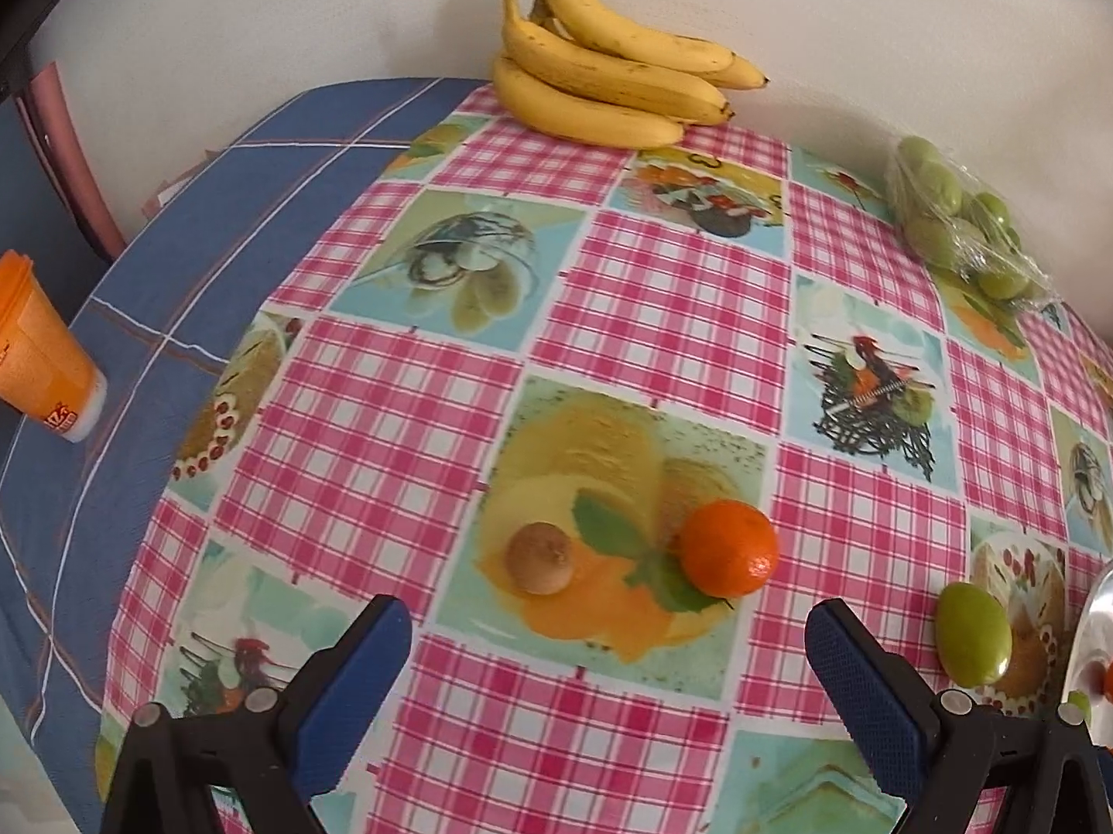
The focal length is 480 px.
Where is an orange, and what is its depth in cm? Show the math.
Pixel: (727, 541)
Opposite edges: (682, 566), (774, 530)
Size in the image = √((774 − 682)² + (566 − 530)²) = 99 px
Physical size ≈ 3.5 cm
Depth = focal length × physical size ÷ size in the image = 480 × 3.5 ÷ 99 = 17.0 cm
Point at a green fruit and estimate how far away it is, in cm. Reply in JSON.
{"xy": [972, 625], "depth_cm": 15.1}
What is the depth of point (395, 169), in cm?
27.3
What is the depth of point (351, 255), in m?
0.234
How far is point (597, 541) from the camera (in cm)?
18.3
